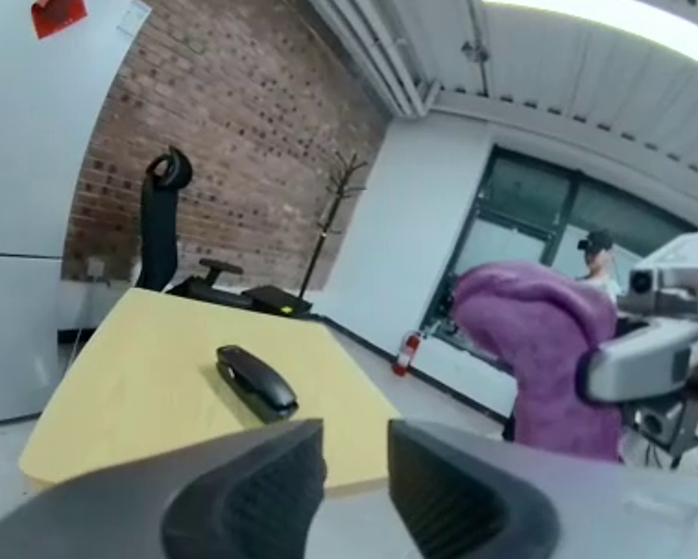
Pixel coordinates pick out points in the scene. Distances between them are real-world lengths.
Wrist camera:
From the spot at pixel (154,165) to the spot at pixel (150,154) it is 0.4 metres.
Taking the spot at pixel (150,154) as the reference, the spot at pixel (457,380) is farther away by 1.3 metres.
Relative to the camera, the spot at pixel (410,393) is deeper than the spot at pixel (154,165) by 1.3 metres.
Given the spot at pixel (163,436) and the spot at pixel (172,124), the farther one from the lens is the spot at pixel (172,124).
